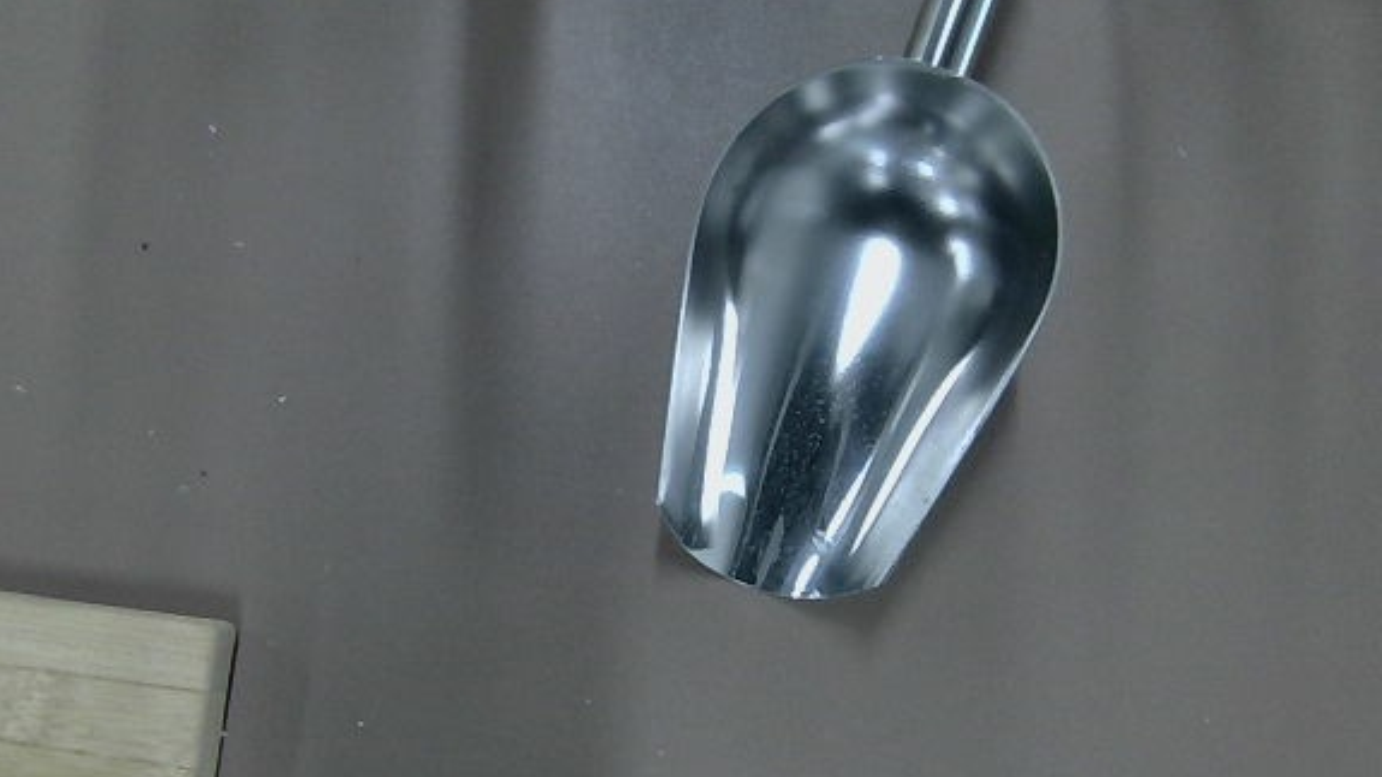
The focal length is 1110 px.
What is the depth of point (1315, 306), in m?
0.334
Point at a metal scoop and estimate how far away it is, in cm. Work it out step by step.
Pixel: (871, 268)
Edges: (701, 209), (1036, 321)
Size in the image = sqrt((1036 - 701)**2 + (321 - 209)**2) = 353 px
Physical size ~ 10.0 cm
Distance = focal length * physical size / size in the image = 1110 * 10.0 / 353 = 31.4 cm
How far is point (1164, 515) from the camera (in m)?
0.332
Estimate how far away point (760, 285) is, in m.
0.314
